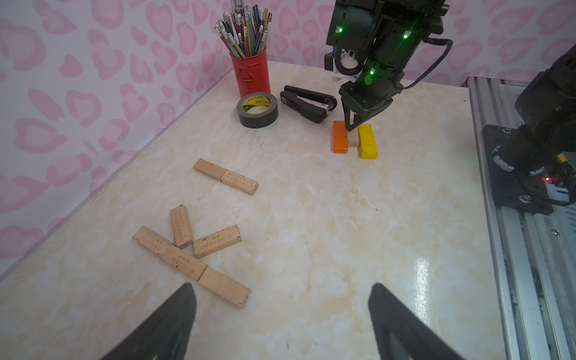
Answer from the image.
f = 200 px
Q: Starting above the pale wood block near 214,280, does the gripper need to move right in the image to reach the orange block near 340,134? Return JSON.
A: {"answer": "yes"}
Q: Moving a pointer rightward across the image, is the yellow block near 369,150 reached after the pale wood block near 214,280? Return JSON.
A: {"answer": "yes"}
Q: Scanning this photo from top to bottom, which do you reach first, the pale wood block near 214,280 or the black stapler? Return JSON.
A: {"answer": "the black stapler"}
